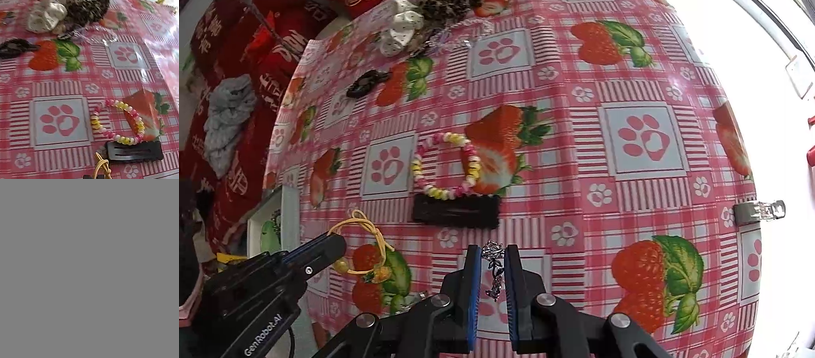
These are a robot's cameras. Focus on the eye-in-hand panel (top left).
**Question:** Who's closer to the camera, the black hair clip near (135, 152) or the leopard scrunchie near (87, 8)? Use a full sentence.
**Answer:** Comparing how far the black hair clip near (135, 152) and the leopard scrunchie near (87, 8) are from the camera, the nearer is the black hair clip.

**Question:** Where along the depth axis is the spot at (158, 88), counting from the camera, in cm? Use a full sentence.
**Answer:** The spot at (158, 88) has a depth from the camera of 28.0 centimeters.

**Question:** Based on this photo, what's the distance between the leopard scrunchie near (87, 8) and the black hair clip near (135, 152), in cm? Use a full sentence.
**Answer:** Between the leopard scrunchie near (87, 8) and the black hair clip near (135, 152), the distance is 28.7 centimeters.

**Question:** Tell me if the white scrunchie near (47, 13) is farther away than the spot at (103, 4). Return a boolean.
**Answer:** False

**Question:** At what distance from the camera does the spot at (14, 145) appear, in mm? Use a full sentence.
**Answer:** The depth of the spot at (14, 145) is 186 millimeters.

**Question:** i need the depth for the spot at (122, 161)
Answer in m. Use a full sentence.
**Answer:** Looking through the camera, the spot at (122, 161) is about 0.191 meters away.

